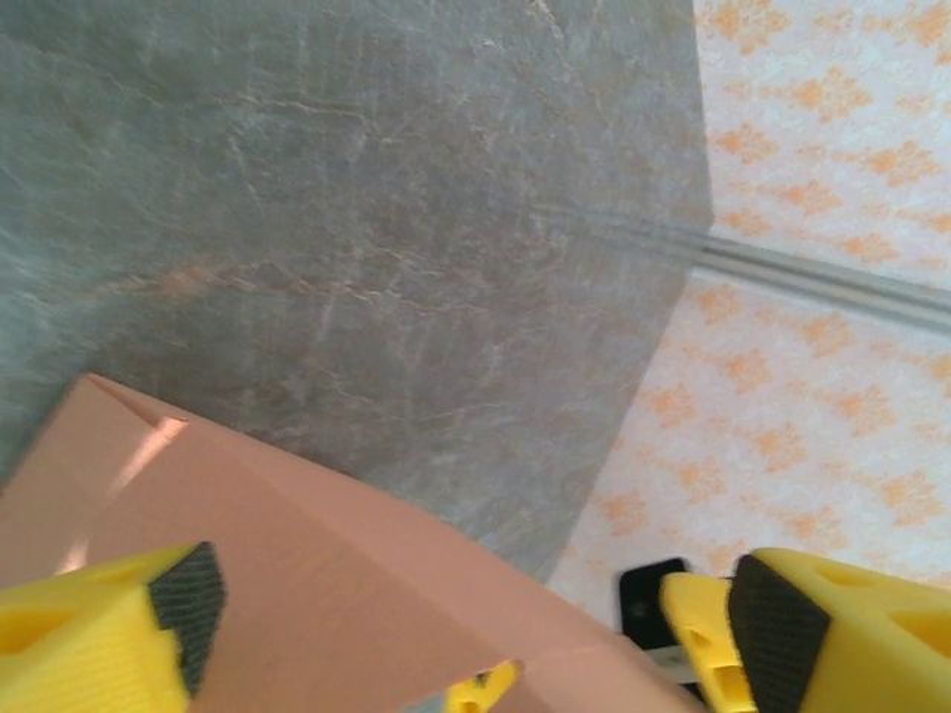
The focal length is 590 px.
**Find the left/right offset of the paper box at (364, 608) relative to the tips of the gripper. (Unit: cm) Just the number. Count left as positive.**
+2.1

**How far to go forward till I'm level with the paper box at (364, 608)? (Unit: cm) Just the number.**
0.8

